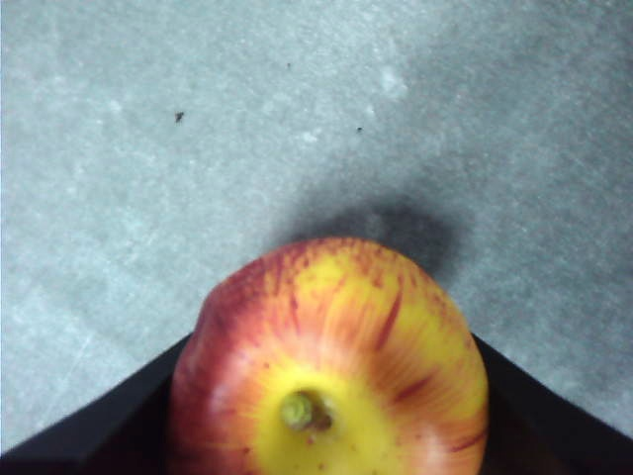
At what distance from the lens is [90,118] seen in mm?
145

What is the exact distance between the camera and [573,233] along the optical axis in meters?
0.14

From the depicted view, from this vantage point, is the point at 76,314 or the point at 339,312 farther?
the point at 76,314

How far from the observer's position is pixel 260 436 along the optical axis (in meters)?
0.08

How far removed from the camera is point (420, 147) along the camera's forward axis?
13.7cm

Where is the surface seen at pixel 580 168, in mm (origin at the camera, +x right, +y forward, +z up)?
(76, 134, 20)

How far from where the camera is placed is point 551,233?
5.34 inches

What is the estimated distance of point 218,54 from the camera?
0.459 feet

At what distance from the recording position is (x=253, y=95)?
140 millimetres

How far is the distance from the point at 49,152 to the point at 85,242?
0.03m

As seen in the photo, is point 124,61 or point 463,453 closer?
point 463,453

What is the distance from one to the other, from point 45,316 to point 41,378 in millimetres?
22

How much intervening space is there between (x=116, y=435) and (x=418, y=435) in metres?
0.05

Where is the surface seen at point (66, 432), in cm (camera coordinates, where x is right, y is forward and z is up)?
(-4.3, 7.5, -3.3)

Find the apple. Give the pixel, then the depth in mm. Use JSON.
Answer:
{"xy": [326, 365], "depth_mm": 77}

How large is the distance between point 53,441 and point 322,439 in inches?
1.72

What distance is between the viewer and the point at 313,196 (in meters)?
0.14
